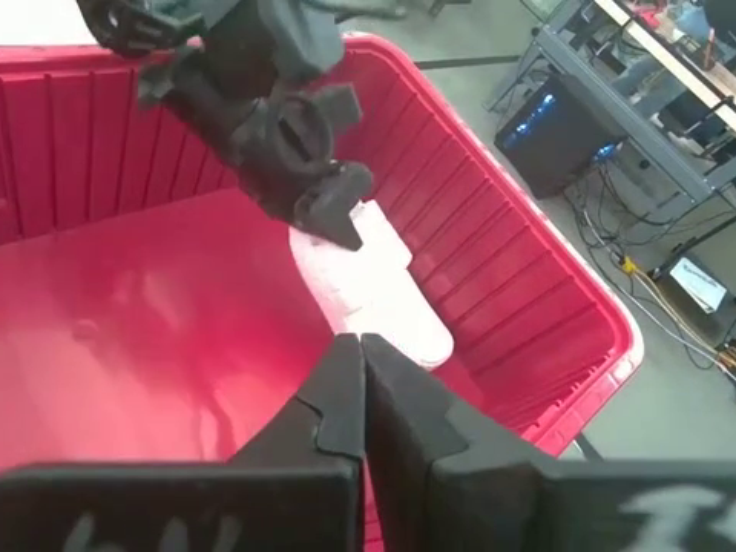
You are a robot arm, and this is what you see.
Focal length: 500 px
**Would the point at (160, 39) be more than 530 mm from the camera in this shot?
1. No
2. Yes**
1.

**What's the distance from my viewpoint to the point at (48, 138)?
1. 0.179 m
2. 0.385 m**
2.

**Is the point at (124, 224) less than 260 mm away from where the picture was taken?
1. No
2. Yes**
1.

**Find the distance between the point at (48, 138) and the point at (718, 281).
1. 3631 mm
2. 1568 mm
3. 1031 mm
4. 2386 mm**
1.

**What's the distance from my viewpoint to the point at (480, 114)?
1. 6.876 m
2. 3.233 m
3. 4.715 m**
2.

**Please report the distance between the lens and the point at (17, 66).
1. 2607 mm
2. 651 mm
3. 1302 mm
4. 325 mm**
4.

